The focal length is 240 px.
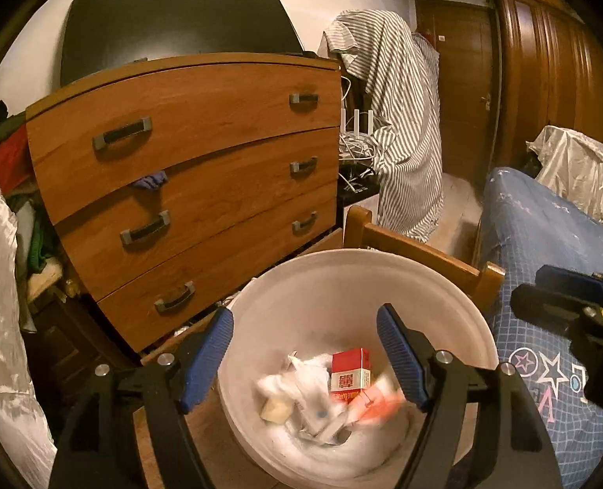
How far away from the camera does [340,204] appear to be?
85.8 cm

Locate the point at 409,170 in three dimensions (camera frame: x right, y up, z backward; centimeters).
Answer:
(51.0, 35.3, -102.1)

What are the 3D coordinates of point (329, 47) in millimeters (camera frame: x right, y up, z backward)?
(146, 1080, -983)

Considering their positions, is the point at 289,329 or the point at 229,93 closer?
the point at 289,329

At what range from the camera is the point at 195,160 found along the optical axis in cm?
41.3

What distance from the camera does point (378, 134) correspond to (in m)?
1.00

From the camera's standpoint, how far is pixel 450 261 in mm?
272

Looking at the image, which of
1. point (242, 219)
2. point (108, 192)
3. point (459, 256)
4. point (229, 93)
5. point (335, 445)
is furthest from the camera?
point (459, 256)

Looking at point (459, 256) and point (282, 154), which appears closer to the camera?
point (282, 154)

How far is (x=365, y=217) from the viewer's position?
0.35 metres

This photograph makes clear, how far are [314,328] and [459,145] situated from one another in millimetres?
2558

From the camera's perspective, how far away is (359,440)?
23.4 cm

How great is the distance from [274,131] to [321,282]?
40.4cm

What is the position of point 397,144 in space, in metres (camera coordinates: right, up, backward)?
(0.450, 0.474, -1.003)

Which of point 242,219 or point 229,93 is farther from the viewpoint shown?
point 242,219

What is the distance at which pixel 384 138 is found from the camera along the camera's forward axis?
3.271 feet

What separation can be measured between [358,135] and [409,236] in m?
0.58

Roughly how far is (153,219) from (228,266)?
0.778 feet

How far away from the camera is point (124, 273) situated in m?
0.37

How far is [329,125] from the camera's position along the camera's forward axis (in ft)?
2.14

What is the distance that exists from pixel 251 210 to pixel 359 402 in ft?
1.55

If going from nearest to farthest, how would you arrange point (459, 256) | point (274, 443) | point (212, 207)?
point (274, 443) → point (212, 207) → point (459, 256)

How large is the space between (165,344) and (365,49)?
1567 mm
